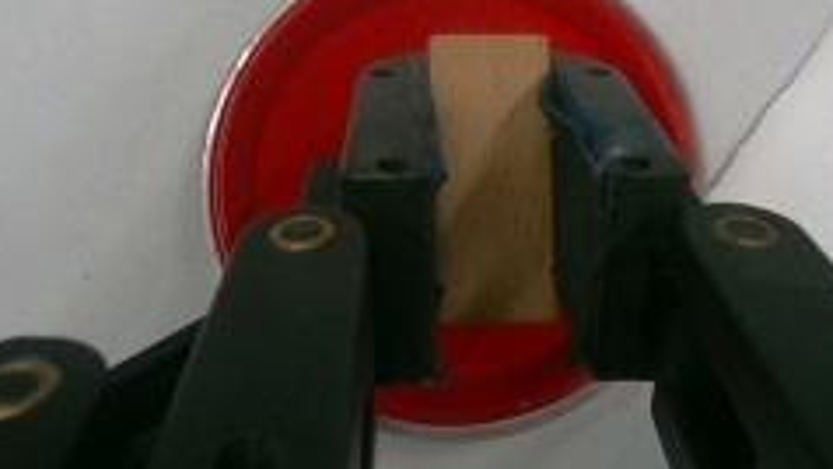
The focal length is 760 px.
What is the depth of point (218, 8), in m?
0.138
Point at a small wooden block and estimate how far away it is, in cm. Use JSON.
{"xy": [488, 71], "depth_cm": 10.0}
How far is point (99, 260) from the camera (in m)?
0.133
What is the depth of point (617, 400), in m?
0.125
